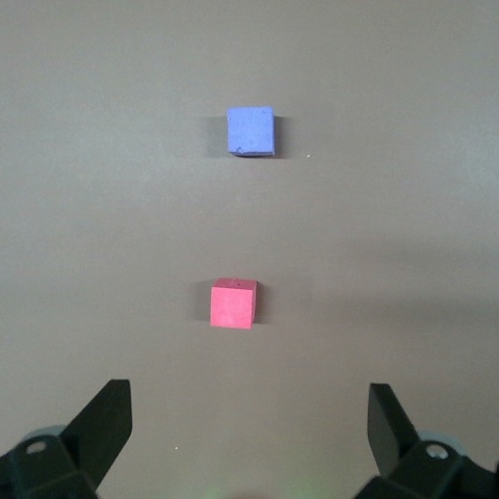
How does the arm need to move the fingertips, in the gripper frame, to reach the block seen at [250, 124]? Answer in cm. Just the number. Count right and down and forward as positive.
(-2.5, -20.4, 40.0)
